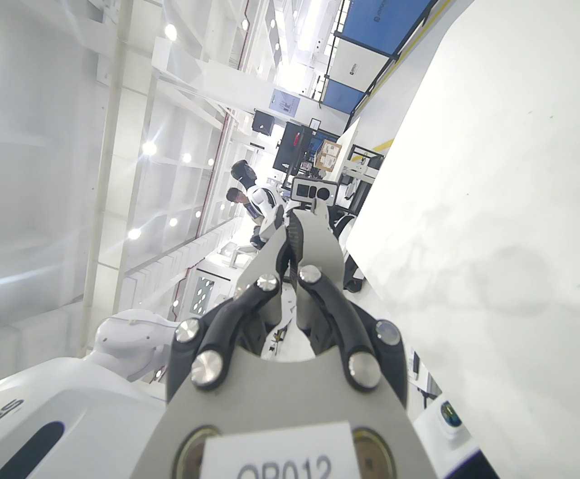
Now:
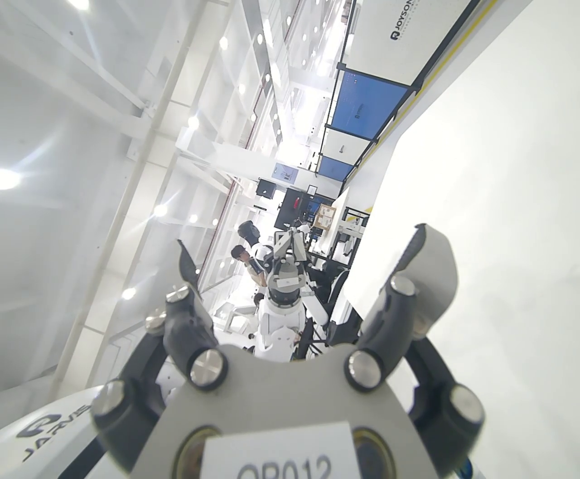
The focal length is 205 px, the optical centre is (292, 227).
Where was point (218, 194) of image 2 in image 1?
[211, 130]
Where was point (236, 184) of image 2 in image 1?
[230, 118]
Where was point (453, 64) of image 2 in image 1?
out of view
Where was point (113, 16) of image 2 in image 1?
out of view
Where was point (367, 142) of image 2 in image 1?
[385, 59]
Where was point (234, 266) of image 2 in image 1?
[234, 208]
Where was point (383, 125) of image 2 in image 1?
[408, 33]
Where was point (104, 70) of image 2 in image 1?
out of view
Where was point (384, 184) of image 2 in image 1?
[412, 107]
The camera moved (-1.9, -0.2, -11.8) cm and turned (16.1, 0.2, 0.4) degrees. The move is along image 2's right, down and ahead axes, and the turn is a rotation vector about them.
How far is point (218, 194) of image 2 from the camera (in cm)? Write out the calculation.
In image 1: (211, 130)
Lens distortion: small
Corrected for the turn = (211, 130) rotated by (-16.1, -0.2, -0.4) degrees = (217, 194)
Shift in x = 217 - 218 = -1 px, too small to triangulate
Depth by eye ≈ 728.0 cm
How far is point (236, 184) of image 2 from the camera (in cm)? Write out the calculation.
In image 1: (230, 118)
Lens distortion: small
Corrected for the turn = (230, 118) rotated by (-16.1, -0.2, -0.4) degrees = (235, 184)
Shift in x = 235 - 236 = -1 px, too small to triangulate
Depth by eye ≈ 751.3 cm
